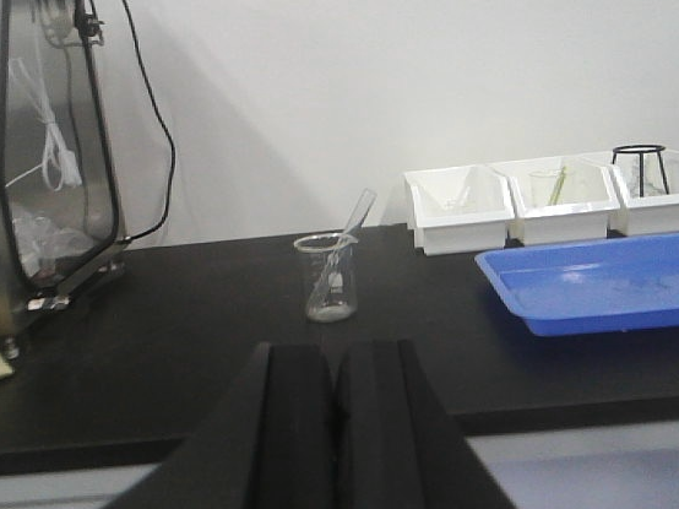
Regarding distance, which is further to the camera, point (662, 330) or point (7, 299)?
point (7, 299)

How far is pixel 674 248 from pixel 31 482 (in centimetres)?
81.5

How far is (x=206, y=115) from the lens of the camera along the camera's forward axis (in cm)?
120.5

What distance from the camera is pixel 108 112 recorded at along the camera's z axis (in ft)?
3.959

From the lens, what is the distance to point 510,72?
1.168 m

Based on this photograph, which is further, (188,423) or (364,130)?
(364,130)

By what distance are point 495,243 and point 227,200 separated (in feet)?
1.828

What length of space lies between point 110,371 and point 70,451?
14.7cm

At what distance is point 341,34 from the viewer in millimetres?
1158

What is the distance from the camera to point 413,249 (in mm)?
1035

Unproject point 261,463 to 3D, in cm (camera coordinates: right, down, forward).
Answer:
(-1.1, 2.9, 8.5)

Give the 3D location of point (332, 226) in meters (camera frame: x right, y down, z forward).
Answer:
(-0.014, -0.057, 1.249)

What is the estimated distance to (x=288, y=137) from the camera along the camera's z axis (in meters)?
1.212

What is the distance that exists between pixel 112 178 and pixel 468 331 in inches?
28.81

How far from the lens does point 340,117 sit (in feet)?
3.932

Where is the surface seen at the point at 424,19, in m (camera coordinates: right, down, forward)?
(0.161, -0.447, 1.146)

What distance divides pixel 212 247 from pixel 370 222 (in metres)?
0.322

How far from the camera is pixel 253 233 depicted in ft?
4.147

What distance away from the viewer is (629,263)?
839 millimetres

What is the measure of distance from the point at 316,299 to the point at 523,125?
25.69 inches

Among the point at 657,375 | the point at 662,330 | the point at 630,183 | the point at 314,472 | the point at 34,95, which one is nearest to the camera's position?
the point at 314,472

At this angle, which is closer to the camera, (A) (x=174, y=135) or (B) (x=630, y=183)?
(B) (x=630, y=183)

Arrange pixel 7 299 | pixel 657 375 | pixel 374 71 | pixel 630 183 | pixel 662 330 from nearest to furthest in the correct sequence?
pixel 657 375 < pixel 662 330 < pixel 7 299 < pixel 630 183 < pixel 374 71
